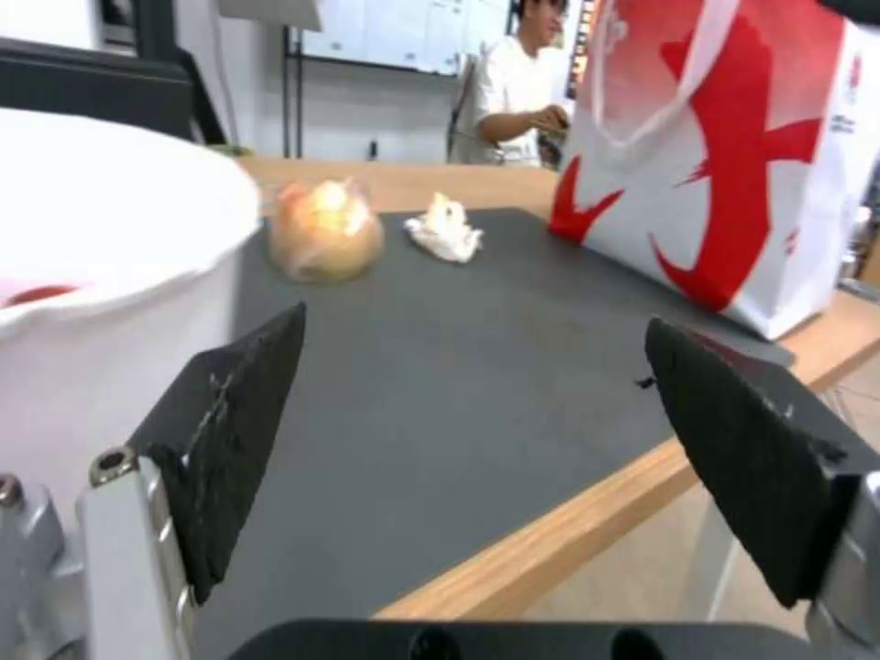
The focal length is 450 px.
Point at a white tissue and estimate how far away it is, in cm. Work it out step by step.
Pixel: (445, 232)
Endpoints: (428, 250), (465, 215)
Size in pixels = sqrt((465 - 428)^2 + (250 - 215)^2) = 51 px
Real size: about 5.1 cm
Depth = focal length * real size / size in pixels = 450 * 5.1 / 51 = 45.0 cm
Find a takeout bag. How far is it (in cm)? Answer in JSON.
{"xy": [722, 148], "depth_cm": 41.3}
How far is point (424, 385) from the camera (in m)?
0.294
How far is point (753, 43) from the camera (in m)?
0.381
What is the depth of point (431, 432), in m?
0.260
